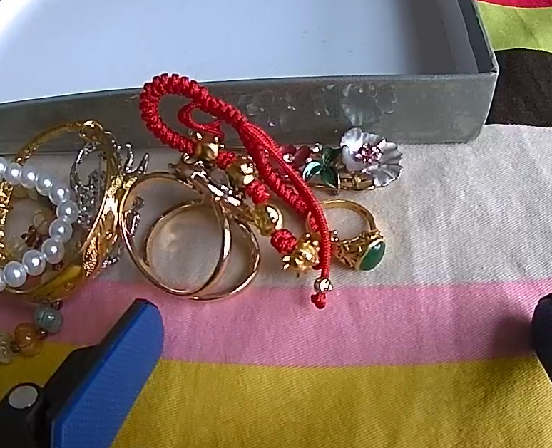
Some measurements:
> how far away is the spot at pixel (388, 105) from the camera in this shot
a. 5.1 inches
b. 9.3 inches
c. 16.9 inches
a.
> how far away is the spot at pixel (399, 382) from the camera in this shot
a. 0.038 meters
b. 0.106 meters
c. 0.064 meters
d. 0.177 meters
b.
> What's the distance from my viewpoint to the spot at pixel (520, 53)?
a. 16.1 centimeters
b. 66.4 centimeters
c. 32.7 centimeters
a.
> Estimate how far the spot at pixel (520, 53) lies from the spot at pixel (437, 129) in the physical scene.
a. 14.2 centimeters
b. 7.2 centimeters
b.
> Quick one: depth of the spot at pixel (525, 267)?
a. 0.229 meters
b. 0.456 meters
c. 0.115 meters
c.
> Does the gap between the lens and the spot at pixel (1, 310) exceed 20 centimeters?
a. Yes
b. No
b.
